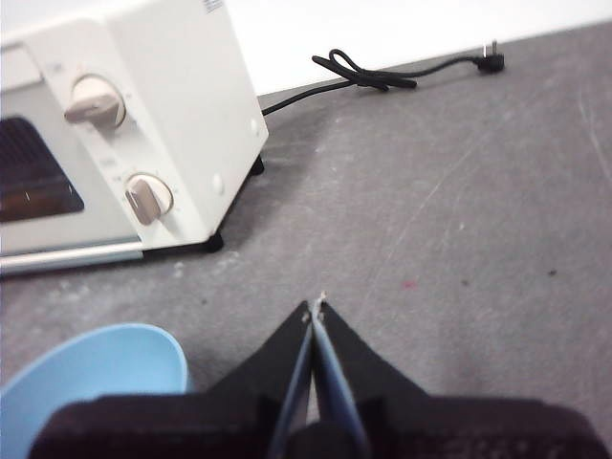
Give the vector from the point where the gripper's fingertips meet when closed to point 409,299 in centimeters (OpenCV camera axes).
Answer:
(6.4, 2.2, 15.1)

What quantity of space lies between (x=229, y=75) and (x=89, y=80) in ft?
0.527

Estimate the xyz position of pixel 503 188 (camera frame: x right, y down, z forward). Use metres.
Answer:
(0.157, -0.032, 0.358)

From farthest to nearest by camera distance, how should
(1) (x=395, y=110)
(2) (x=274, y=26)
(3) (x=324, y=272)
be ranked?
(2) (x=274, y=26), (1) (x=395, y=110), (3) (x=324, y=272)

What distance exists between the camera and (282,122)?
62.1 cm

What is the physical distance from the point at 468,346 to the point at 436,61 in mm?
545

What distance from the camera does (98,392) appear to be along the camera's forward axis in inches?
10.57

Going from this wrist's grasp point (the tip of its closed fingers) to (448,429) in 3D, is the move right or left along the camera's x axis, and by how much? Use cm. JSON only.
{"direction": "right", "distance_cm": 1.7}

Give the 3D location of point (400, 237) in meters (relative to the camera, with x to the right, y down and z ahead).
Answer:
(0.068, 0.008, 0.341)

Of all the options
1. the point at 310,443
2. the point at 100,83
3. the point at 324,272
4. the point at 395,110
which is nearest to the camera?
the point at 310,443

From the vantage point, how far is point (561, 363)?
0.734ft

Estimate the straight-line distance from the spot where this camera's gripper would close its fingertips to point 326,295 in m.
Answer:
0.177

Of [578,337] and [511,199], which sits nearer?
[578,337]

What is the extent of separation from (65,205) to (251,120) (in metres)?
0.197

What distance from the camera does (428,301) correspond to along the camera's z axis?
27.9 cm

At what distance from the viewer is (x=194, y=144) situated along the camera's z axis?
34.7cm

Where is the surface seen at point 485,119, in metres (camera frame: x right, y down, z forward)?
(0.186, -0.118, 0.469)

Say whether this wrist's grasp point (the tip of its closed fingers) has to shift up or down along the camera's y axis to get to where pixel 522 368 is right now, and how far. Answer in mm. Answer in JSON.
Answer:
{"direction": "down", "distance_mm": 48}

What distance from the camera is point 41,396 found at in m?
0.252

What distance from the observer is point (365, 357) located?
9.4 centimetres

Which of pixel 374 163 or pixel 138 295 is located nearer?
pixel 138 295

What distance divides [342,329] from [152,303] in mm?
286

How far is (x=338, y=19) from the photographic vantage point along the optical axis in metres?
0.678

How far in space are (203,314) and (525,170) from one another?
29.2 cm

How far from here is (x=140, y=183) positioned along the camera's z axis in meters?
0.323

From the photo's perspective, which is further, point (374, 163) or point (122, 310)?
point (374, 163)
